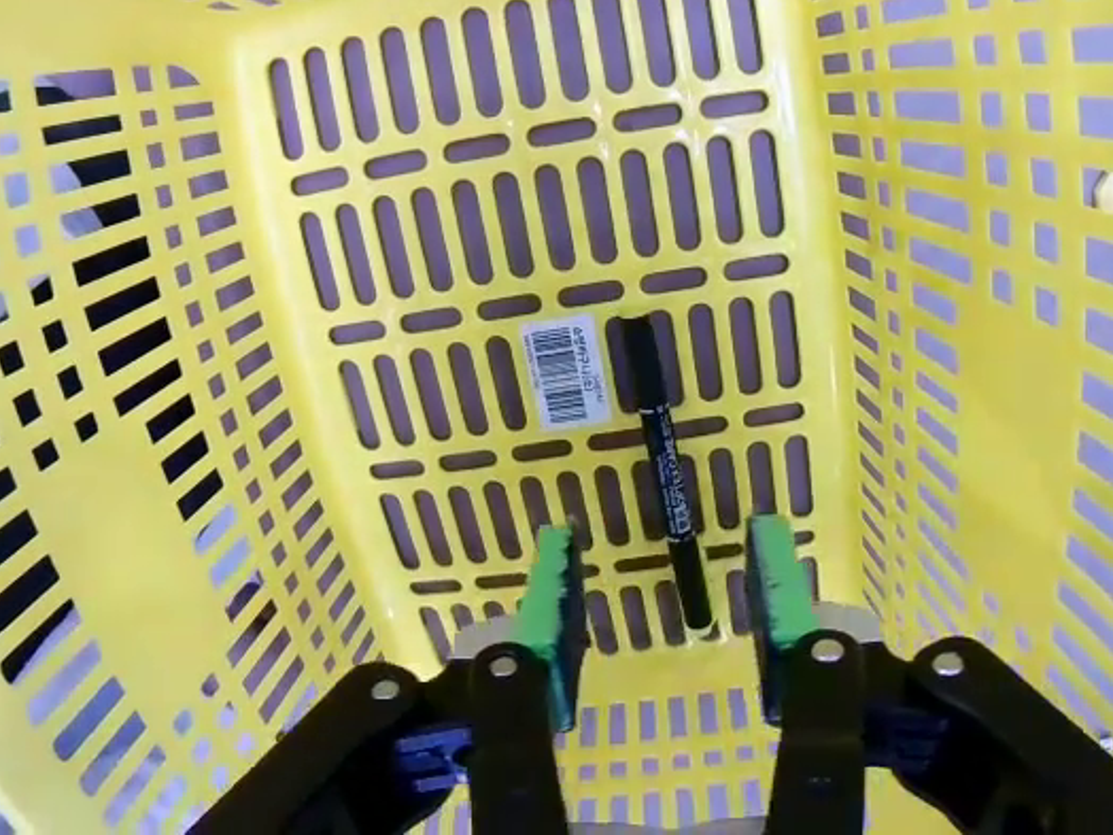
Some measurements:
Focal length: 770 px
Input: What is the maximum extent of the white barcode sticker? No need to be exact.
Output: 38 mm
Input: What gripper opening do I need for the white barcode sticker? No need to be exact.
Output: 25 mm
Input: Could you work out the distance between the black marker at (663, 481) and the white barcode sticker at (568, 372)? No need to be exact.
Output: 49 mm
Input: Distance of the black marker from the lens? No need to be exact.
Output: 260 mm
